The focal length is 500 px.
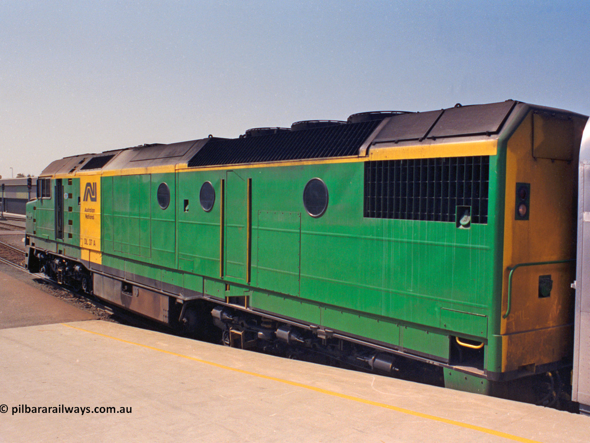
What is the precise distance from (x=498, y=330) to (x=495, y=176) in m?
1.53

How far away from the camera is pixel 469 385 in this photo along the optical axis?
5376 mm

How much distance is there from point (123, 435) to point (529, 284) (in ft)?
14.0

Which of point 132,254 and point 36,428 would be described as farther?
point 132,254

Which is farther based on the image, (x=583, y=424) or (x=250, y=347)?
(x=250, y=347)

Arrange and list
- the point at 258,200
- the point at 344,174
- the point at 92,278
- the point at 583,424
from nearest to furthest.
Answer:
the point at 583,424 < the point at 344,174 < the point at 258,200 < the point at 92,278

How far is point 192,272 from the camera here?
33.1ft

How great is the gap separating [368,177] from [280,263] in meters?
2.21

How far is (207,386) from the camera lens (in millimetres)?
6065

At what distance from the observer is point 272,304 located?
8.00 metres

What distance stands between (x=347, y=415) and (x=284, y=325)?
3.22 m

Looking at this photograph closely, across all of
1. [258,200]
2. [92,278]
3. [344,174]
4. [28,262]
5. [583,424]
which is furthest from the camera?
[28,262]

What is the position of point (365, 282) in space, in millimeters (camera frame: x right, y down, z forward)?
(899, 773, 6342)

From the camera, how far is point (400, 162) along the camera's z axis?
5926mm

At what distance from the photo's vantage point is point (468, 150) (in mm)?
5170

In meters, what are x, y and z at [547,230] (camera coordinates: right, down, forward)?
(2.73, 0.09, 5.34)

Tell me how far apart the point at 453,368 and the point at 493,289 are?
3.71 feet

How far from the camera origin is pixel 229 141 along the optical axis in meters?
9.65

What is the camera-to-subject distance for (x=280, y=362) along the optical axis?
7.27 meters

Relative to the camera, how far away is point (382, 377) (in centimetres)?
624

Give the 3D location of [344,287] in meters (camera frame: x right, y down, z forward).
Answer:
(0.66, 0.88, 6.67)

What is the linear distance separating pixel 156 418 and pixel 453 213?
12.2ft

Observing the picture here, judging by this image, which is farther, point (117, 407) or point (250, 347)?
point (250, 347)
